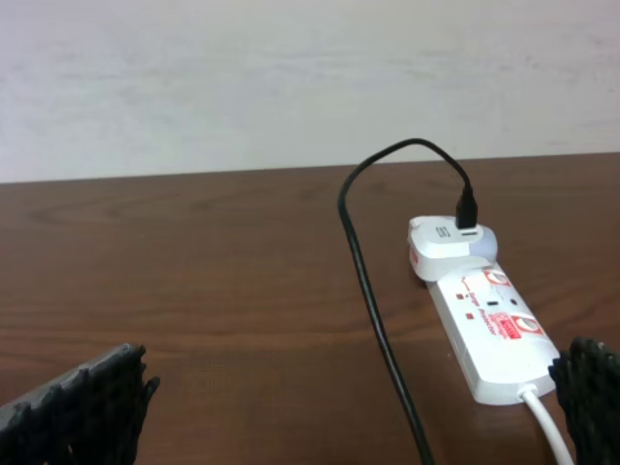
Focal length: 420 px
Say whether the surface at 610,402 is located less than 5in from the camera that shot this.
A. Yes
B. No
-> A. Yes
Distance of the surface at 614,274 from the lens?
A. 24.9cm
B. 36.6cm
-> B. 36.6cm
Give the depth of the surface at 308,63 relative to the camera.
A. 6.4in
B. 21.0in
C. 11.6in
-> B. 21.0in
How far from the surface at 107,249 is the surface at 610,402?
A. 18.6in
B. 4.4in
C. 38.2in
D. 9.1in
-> A. 18.6in
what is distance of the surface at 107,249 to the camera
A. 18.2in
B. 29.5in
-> A. 18.2in
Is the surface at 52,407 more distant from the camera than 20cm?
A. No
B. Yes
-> A. No
